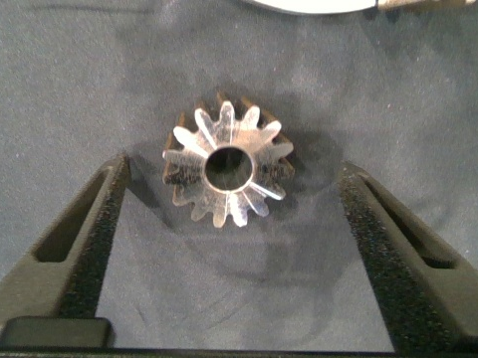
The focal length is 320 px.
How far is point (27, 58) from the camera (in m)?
0.114
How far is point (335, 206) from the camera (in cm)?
14.1
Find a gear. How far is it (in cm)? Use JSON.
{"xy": [228, 164], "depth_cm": 11.7}
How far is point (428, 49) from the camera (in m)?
0.119
